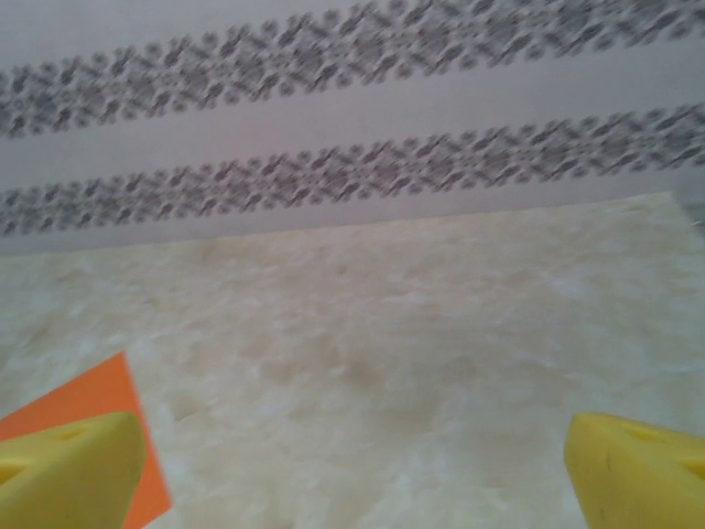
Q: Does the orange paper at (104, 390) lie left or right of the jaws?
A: left
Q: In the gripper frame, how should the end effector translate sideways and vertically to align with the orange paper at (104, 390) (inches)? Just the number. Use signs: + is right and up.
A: (-9.2, -8.1)
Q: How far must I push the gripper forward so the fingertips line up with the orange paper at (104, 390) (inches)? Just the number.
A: 9.7
